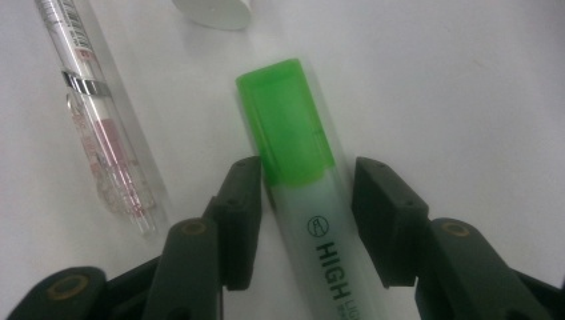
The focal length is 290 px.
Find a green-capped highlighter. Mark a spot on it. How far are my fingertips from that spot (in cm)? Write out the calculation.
Where the fingertips would meet: pixel (304, 182), depth ≈ 11.2 cm
Green-capped highlighter: pixel (335, 270), depth ≈ 9.3 cm
Forward = object depth - fingertip depth = 9.3 - 11.2 = -1.9 cm
Right of the fingertips ≈ 0.8 cm
Down from the fingertips ≈ 2.7 cm
Straight-line distance = sqrt(forward^2 + right^2 + down^2) = sqrt((-1.9)^2 + 0.8^2 + 2.7^2) = 3.4 cm
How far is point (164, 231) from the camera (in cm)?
10.7
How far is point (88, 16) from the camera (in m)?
0.108
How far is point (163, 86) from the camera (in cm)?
10.8
